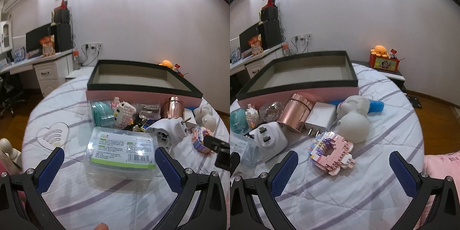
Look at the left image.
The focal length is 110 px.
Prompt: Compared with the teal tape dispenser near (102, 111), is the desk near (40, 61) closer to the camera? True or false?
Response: False

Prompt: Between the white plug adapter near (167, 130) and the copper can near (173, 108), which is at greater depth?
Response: My answer is the copper can.

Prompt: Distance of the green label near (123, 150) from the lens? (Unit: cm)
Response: It's roughly 11.9 centimeters from the lens.

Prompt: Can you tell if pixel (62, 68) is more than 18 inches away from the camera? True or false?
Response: True

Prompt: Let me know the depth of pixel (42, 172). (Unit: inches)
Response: Roughly 2.4 inches from the viewpoint.

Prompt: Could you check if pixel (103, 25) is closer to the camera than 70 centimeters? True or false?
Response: False

